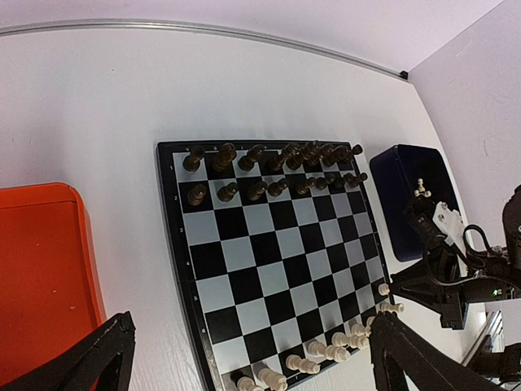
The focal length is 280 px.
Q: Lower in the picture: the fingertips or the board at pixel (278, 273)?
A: The fingertips
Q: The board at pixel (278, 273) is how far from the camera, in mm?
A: 280
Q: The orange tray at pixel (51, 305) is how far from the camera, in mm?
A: 188
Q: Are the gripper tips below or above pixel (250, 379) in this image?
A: Above
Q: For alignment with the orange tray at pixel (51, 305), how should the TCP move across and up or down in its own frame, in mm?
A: left: 180 and down: 85
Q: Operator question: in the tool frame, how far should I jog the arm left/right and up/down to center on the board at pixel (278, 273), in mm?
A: right: 26 and down: 110
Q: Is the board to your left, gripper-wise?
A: No
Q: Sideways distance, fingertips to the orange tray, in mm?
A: left: 180
